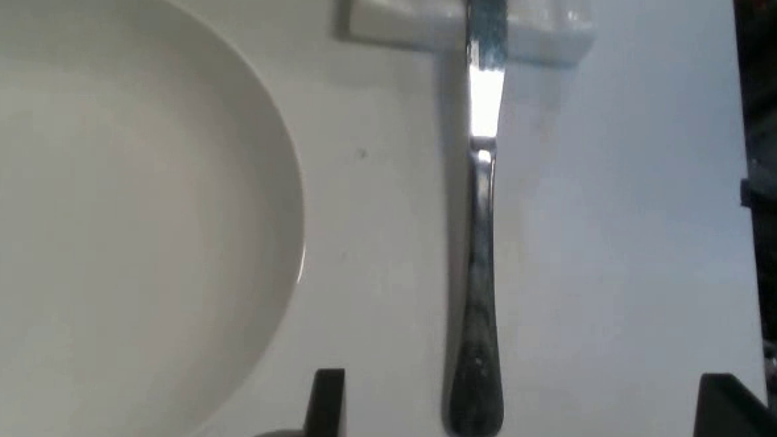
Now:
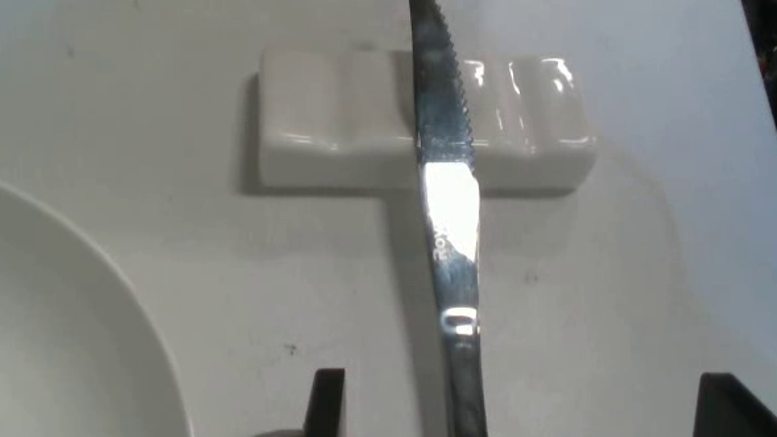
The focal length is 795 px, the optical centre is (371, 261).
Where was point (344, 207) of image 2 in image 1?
[407, 58]
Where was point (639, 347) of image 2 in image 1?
[608, 181]
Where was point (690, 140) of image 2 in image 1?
[670, 36]
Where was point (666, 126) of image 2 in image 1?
[654, 23]
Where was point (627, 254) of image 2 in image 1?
[609, 115]
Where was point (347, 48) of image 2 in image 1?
out of view
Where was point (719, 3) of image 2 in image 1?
out of view
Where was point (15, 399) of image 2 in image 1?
[178, 160]
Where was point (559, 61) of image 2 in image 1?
out of view
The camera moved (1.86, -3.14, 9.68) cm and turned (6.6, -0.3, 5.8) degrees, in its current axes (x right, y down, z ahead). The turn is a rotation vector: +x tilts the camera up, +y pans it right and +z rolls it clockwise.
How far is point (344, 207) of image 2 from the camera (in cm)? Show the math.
Match in image 1: (407, 58)
Lens distortion: small
Corrected for the turn = (407, 58) rotated by (-6.6, 0.3, -5.8) degrees = (395, 150)
Shift in y = 150 - 207 = -57 px
Pixels from centre = 150 - 261 = -111 px
Depth = (focal length × move down - pixels from centre × move ahead) / shift = (795 × (-3.14) - (-111) × 9.68) / (-57) = (-2496.3 - (-1074.48)) / (-57) = -1421.82 / (-57) = 24.9 cm
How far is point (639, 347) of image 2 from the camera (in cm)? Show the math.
Match in image 1: (608, 181)
Lens distortion: small
Corrected for the turn = (608, 181) rotated by (-6.6, 0.3, -5.8) degrees = (606, 249)
Shift in y = 249 - 347 = -98 px
Pixels from centre = 249 - 261 = -12 px
Depth = (focal length × move down - pixels from centre × move ahead) / shift = (795 × (-3.14) - (-12) × 9.68) / (-98) = (-2496.3 - (-116.16)) / (-98) = -2380.14 / (-98) = 24.3 cm
